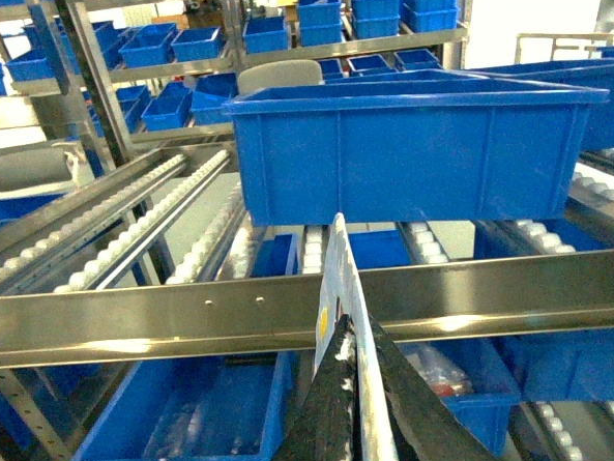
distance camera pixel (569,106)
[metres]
0.518 m
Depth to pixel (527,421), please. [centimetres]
88.3 cm
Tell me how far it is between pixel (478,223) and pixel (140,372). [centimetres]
80.0 cm
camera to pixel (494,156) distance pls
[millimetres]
548 mm
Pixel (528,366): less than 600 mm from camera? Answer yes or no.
no
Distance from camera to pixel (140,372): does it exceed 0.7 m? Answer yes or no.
yes
